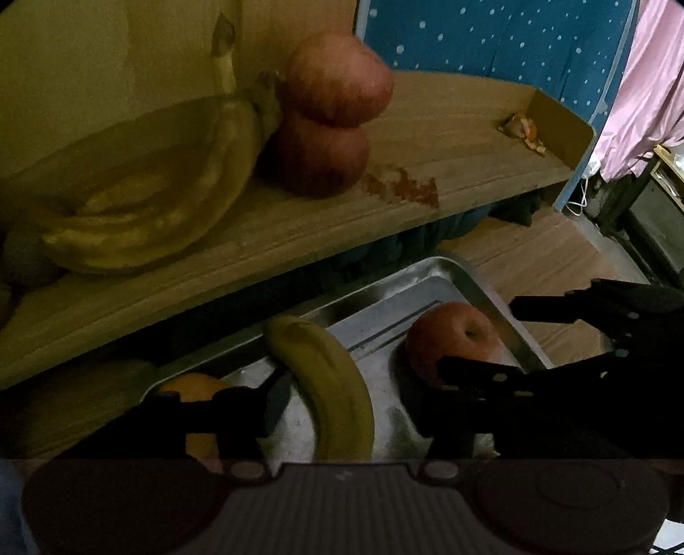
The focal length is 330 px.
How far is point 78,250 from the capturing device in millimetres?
139

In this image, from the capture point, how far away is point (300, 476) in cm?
5.7

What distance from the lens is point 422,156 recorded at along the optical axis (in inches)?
11.37

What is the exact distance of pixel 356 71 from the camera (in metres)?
0.163

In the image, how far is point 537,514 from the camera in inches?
1.54

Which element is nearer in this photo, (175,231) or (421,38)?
(175,231)

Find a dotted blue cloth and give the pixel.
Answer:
(498, 25)

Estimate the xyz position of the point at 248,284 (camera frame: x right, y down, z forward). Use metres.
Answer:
(-0.057, 0.004, 0.197)

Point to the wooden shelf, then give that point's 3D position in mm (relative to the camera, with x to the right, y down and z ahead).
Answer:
(431, 132), at (92, -151, 315)

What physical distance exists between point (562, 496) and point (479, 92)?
0.389 meters

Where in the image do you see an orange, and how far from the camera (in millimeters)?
(195, 386), 150 millimeters

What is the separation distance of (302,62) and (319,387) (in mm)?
192

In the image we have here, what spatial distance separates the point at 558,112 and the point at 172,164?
0.449 metres

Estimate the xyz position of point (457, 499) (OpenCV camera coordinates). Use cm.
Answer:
(2.1, 4.0, 4.8)

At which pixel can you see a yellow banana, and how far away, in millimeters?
[334,386], 189 millimeters

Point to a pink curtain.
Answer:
(655, 75)

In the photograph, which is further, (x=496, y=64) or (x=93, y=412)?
(x=496, y=64)

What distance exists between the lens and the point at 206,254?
193 mm

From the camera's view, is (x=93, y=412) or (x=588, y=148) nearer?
(x=93, y=412)

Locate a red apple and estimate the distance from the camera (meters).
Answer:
(454,336), 0.199 meters

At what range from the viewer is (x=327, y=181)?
215mm

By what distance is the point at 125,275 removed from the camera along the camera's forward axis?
0.174 m

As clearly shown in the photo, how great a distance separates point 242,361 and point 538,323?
0.871ft
